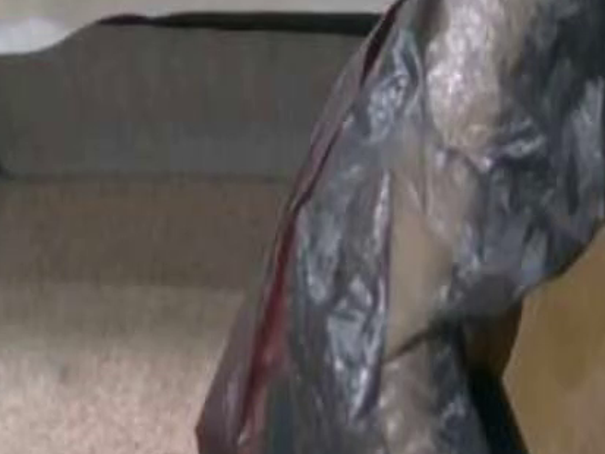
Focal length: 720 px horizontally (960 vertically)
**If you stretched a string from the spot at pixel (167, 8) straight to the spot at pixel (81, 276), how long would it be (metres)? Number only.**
0.240

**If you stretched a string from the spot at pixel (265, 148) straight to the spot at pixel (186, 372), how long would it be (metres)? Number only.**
0.173

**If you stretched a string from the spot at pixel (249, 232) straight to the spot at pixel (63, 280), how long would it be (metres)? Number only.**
0.170

